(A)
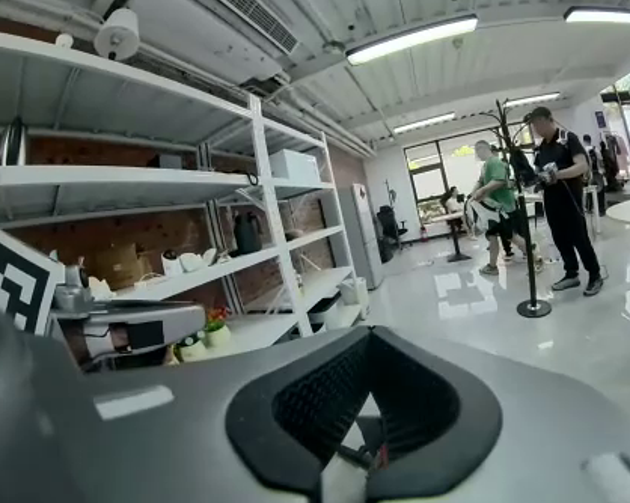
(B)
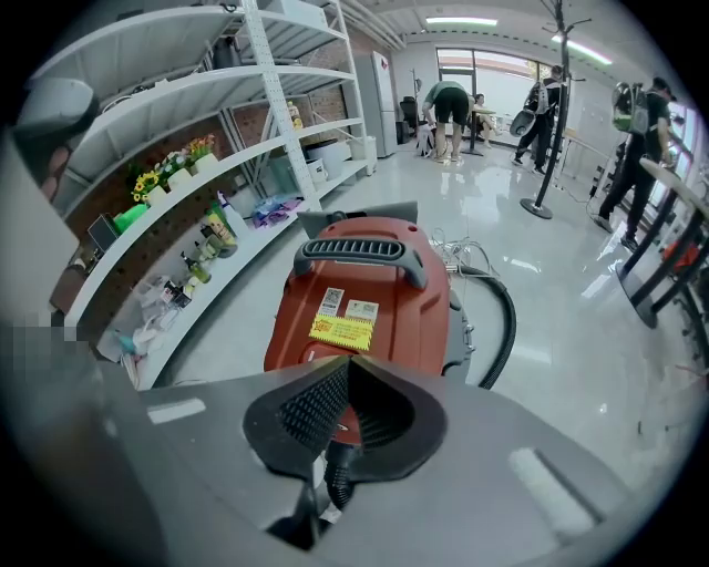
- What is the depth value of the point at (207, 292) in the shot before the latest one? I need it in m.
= 1.61
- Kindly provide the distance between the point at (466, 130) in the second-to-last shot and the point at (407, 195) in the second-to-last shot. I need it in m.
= 1.98
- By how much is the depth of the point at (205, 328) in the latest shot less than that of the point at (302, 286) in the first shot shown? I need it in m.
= 0.95
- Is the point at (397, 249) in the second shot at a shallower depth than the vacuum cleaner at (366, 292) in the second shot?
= yes
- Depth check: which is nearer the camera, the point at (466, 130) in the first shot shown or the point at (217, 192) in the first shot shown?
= point at (217, 192) in the first shot shown
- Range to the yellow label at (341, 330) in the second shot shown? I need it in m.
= 0.15
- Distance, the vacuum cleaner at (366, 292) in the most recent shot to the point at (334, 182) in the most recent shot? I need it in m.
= 1.26
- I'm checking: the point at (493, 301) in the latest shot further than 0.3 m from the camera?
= yes
